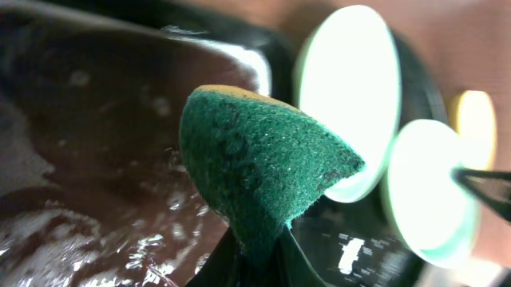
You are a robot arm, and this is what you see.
The vertical direction in the picture that takes the green sponge to the brown liquid is down.
In distance from the camera, the green sponge compared with the brown liquid is closer.
To place the green sponge at the brown liquid, the robot would have to move it horizontally to the left in the image.
